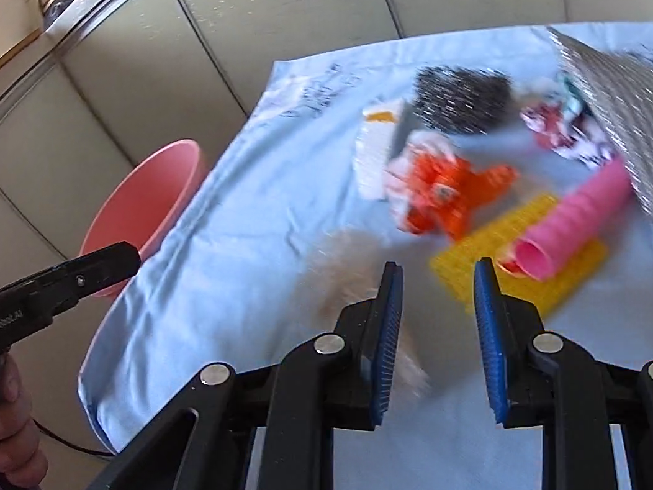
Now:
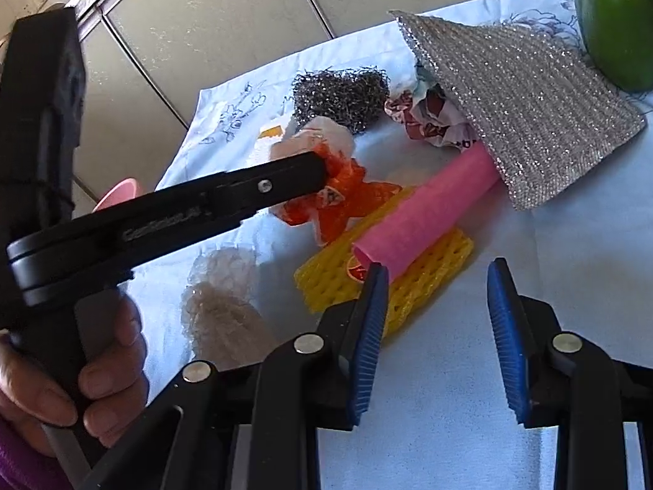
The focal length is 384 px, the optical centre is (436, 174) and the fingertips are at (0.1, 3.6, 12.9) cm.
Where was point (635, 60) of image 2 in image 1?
out of view
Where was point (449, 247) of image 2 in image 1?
[587, 249]
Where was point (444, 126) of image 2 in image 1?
[580, 140]
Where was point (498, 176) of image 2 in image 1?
[632, 192]
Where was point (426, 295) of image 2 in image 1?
[569, 289]
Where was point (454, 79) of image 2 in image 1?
[603, 102]
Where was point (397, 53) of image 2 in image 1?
[508, 60]
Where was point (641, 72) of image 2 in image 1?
out of view
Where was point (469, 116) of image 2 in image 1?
[614, 136]
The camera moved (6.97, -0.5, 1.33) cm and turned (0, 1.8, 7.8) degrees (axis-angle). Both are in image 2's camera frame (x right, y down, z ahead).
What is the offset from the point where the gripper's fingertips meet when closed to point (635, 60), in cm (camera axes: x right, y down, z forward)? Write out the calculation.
Same point in image 1: out of view, so can't triangulate
Estimated depth ≈ 17.7 cm
Right of the camera ≈ 10.6 cm
Down from the camera ≈ -6.0 cm
From the fingertips = (right, down, depth) - fingertips = (10.6, -6.0, 17.7) - (0.1, 3.6, 12.9) = (10.5, -9.6, 4.8) cm
Would the fingertips close on that exact spot? no
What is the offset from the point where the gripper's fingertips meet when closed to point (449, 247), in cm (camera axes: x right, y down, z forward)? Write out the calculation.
Same point in image 1: (587, 249)
Lens distortion: too large to triangulate
Estimated depth ≈ 16.7 cm
Right of the camera = (x - centre x) * depth / focal length = (449 - 436) * 16.7 / 384 = 0.6 cm
Down from the camera = (y - centre y) * depth / focal length = (247 - 174) * 16.7 / 384 = 3.2 cm
From the fingertips = (right, down, depth) - fingertips = (0.6, 3.2, 16.7) - (0.1, 3.6, 12.9) = (0.5, -0.4, 3.8) cm
Would the fingertips close on that exact spot? no
